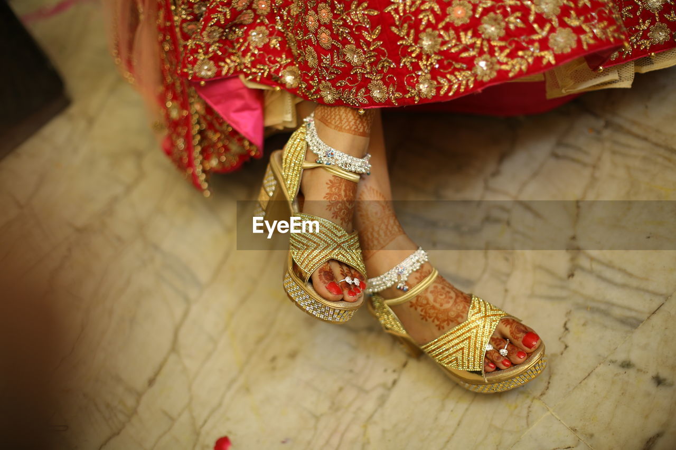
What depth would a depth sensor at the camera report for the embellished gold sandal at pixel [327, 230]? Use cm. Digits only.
65.4
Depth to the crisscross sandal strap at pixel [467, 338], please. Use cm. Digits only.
66.4
